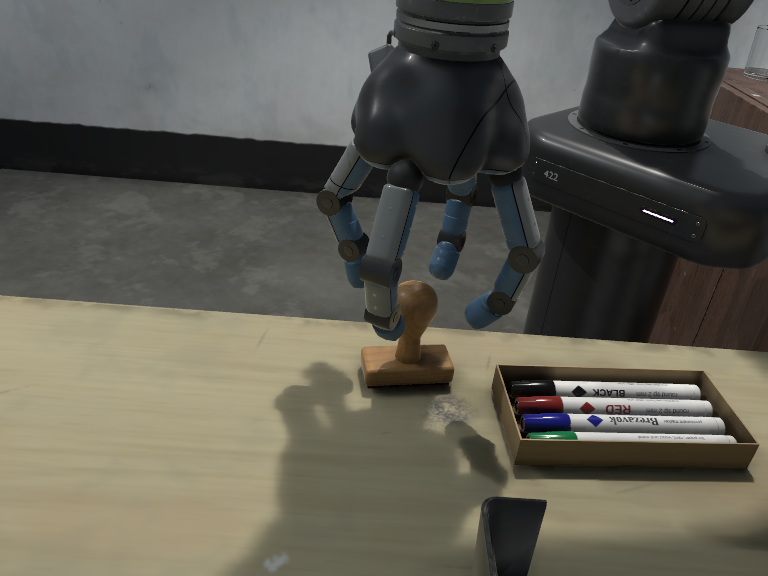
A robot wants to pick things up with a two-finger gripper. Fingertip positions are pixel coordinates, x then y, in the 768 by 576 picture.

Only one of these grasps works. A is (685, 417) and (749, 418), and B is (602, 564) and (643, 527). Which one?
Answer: A

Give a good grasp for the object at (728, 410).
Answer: [[481, 386], [532, 396]]

